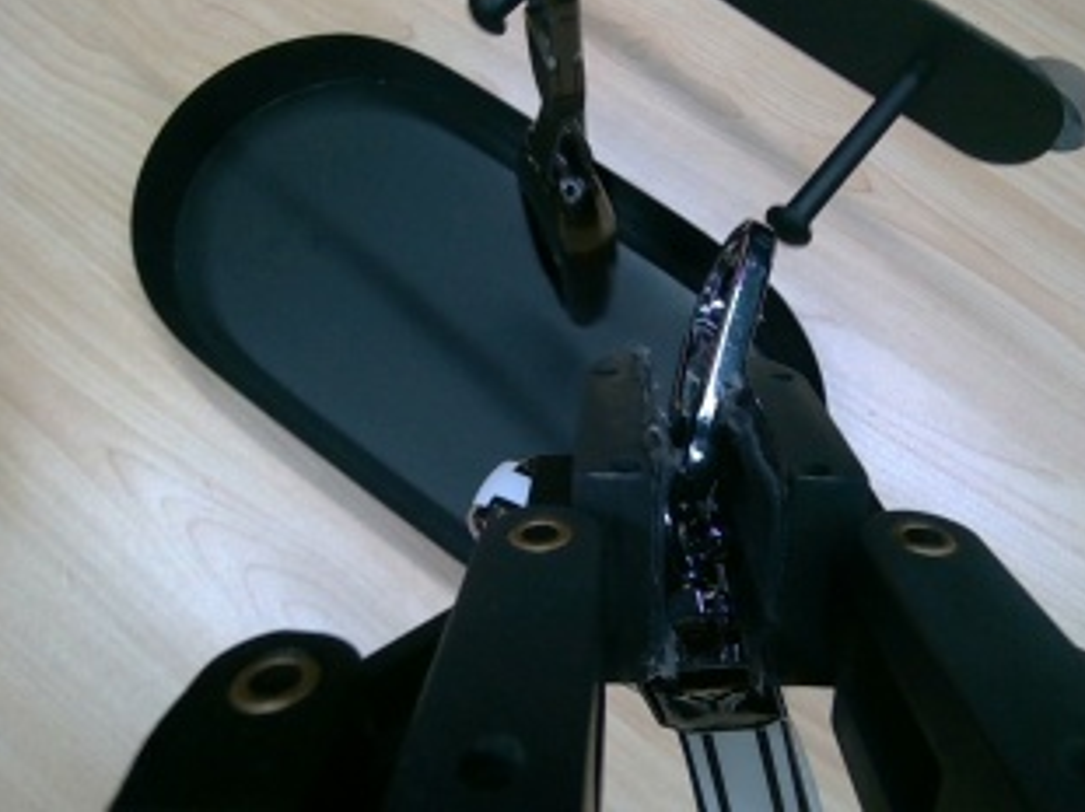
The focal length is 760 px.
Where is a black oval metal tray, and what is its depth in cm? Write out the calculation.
Location: (341, 271)
Opposite edges: (284, 423), (517, 112)
Size in pixels = √((517 − 284)² + (423 − 112)²) = 389 px
Actual size ≈ 16.3 cm
Distance from the camera = focal length × actual size ÷ size in pixels = 760 × 16.3 ÷ 389 = 31.8 cm
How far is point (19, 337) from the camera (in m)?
0.316
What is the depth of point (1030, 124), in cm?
12.7
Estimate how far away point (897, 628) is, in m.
0.064
